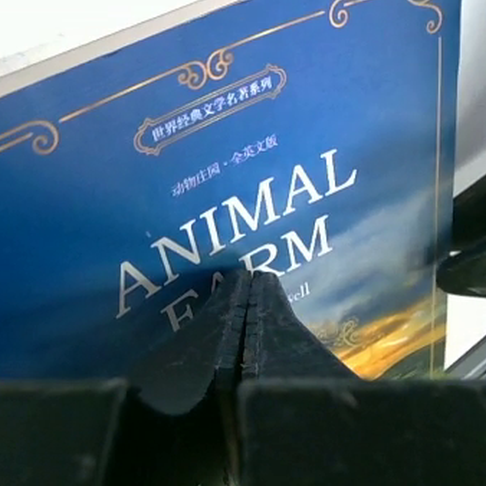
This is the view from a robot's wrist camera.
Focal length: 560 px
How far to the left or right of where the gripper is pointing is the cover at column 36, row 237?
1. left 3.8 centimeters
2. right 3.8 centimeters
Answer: 1
